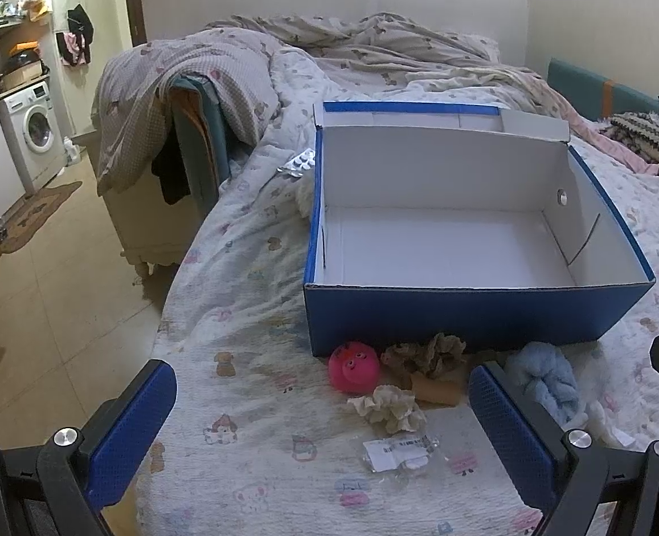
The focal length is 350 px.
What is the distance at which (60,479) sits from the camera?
47mm

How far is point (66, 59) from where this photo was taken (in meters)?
1.979

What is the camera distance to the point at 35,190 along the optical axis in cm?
193.4

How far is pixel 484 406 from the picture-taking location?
0.096 meters

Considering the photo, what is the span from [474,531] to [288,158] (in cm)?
67.2

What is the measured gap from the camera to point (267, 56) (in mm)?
1045

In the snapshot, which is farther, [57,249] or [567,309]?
[57,249]

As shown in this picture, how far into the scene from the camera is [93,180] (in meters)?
1.960

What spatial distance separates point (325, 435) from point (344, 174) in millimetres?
304

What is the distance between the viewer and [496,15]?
1.387 m

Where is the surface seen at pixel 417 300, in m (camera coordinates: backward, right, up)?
(-0.248, 0.063, -0.024)

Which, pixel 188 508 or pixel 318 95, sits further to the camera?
pixel 318 95

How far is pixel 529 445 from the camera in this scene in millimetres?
67

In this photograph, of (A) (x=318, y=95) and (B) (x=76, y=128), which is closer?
(A) (x=318, y=95)

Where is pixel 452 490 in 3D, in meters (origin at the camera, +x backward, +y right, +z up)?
(-0.217, 0.094, -0.170)

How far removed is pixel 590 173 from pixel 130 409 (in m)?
0.469

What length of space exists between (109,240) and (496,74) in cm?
175.3
